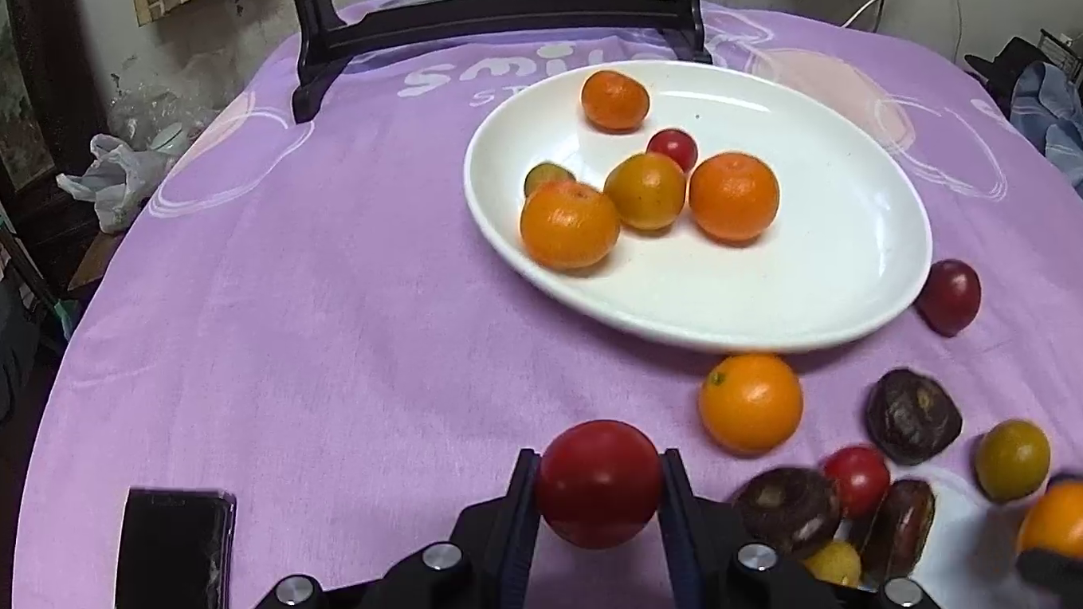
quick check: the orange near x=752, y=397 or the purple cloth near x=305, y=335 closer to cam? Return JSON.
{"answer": "orange"}
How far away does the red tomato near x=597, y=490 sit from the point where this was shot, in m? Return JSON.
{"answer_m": 0.101}
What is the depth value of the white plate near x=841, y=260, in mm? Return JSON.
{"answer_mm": 238}
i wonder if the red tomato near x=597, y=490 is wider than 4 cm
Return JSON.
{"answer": false}
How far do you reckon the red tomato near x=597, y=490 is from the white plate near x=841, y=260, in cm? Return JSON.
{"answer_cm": 20.4}
